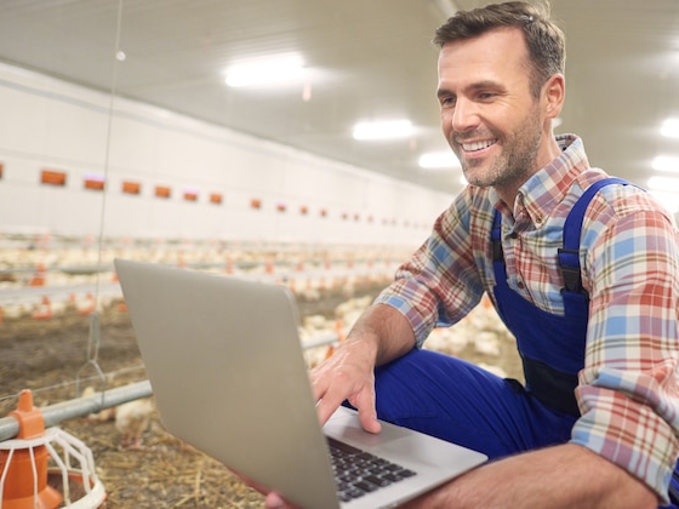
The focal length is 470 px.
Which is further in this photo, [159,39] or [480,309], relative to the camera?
[480,309]

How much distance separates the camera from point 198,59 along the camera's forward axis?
4.17 metres

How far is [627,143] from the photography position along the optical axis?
3244 mm

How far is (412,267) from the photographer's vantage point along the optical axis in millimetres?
1362

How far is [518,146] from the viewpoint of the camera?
1094 millimetres

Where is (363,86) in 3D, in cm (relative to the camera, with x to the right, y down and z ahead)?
(21, -147, 414)

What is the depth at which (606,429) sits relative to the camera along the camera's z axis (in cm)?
65

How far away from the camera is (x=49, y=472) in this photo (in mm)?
1218

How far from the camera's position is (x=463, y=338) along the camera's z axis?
351 centimetres

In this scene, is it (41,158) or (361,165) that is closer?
(41,158)

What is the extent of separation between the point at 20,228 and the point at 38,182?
1.41ft

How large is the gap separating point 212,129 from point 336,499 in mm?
5870

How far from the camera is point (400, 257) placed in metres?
6.92

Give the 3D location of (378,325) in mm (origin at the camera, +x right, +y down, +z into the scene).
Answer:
(100, 178, 1183)

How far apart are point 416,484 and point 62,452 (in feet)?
4.51

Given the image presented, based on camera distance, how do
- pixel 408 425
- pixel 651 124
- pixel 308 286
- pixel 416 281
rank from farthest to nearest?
pixel 308 286 > pixel 651 124 > pixel 416 281 > pixel 408 425

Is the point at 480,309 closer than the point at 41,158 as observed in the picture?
No

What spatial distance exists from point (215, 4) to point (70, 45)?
58.8 inches

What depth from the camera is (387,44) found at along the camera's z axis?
10.6 feet

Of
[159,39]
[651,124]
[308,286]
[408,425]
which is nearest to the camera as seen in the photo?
[408,425]

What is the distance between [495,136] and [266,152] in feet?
18.1

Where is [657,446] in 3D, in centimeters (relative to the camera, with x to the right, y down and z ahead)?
(44, 26, 63)

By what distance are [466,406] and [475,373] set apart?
0.35 feet
